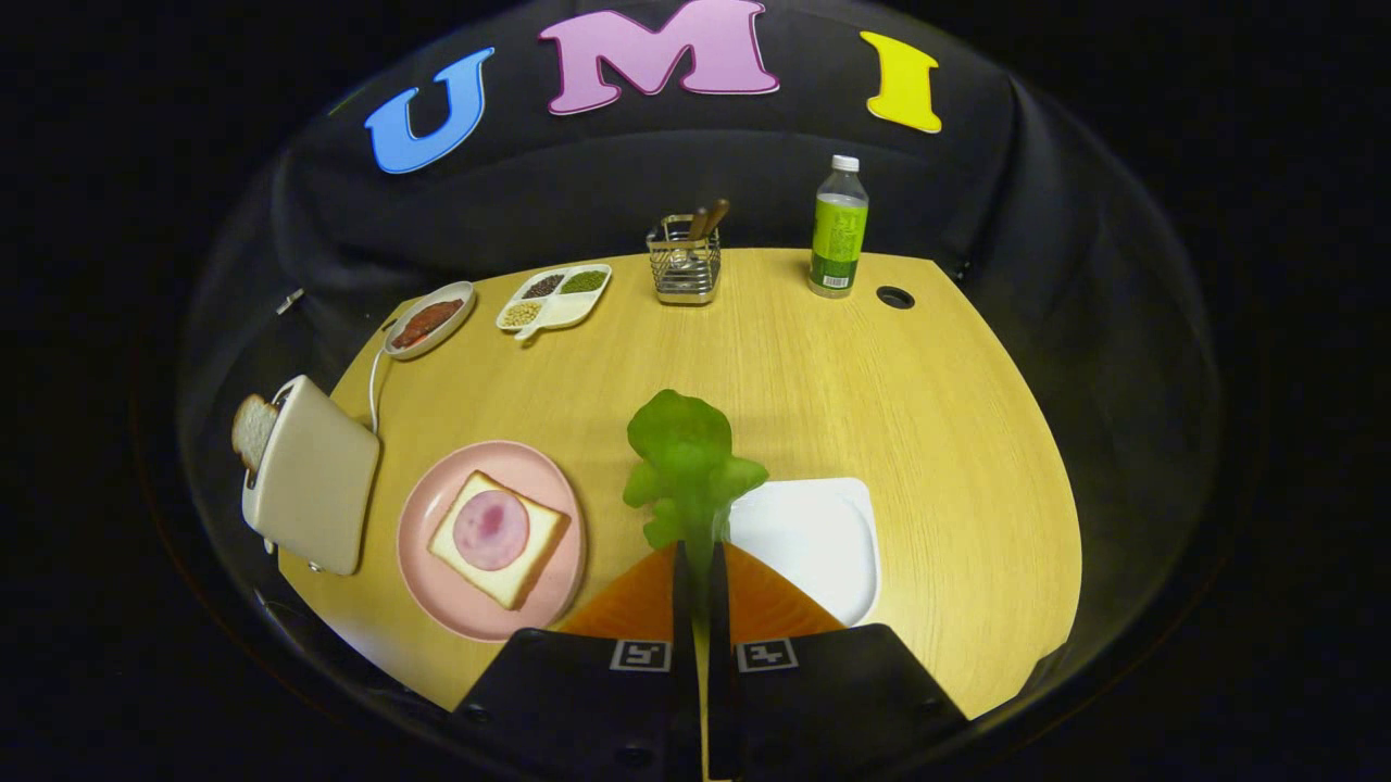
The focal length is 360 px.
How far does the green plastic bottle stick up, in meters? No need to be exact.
0.21 metres.
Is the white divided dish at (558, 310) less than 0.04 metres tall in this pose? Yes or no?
Yes.
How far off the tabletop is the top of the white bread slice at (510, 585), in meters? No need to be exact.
0.03 metres.
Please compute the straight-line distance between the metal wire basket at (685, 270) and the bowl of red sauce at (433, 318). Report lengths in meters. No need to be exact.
0.48 metres.
